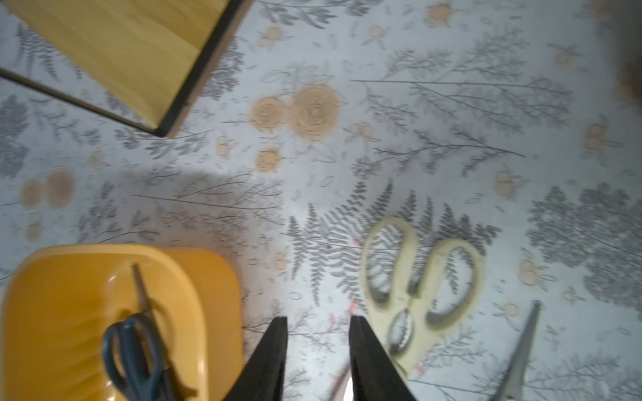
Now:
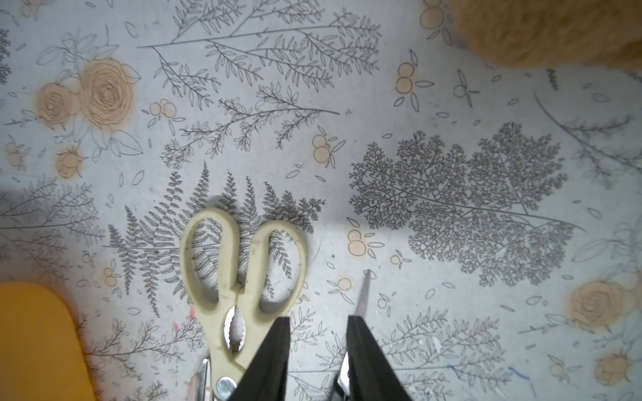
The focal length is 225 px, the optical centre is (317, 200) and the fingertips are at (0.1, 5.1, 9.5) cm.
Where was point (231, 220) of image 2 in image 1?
[413, 231]
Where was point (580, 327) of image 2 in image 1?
out of view
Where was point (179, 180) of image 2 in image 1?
[364, 189]
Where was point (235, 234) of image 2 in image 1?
[416, 245]
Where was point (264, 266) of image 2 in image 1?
[439, 278]
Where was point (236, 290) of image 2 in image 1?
[411, 295]
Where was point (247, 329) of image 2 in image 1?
[413, 333]
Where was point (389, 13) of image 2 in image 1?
[583, 83]
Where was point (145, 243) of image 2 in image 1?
[320, 237]
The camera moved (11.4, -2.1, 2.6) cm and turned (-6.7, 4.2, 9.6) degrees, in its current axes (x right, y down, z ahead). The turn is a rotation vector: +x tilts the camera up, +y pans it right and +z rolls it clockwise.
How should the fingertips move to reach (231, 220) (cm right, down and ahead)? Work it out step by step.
Same point in image 1: (413, 231)
Lens distortion: small
With the camera's turn undone = (413, 231) rotated by (6.7, -4.2, -9.6) degrees = (395, 190)
Disparity in x = 395 − 231 = 164 px
Pixels from centre = 395 − 317 = 78 px
Depth = (focal length × move right − pixels from centre × move ahead) ÷ disparity = (225 × 11.4 − 78 × 2.6) ÷ 164 = (2565 − 202.8) ÷ 164 = 2362.2 ÷ 164 = 14.4 cm
Right of the camera = (x − centre x) × depth ÷ focal length = (231 − 317) × 14.4 ÷ 225 = -5.5 cm
Down from the camera = (y − centre y) × depth ÷ focal length = (220 − 200) × 14.4 ÷ 225 = 1.3 cm
From the fingertips = (right, down, depth) − fingertips = (-5.5, 1.3, 14.4) − (0.1, 5.1, 9.5) = (-5.6, -3.8, 4.9) cm
Between the fingers? no
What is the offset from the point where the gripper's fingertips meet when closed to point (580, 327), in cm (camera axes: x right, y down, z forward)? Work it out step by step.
Same point in image 1: out of view, so can't triangulate
Depth ≈ 13.3 cm
Right of the camera ≈ 15.6 cm
Down from the camera ≈ 7.1 cm
From the fingertips = (right, down, depth) − fingertips = (15.6, 7.1, 13.3) − (0.1, 5.1, 9.5) = (15.5, 2.0, 3.8) cm
Between the fingers? no
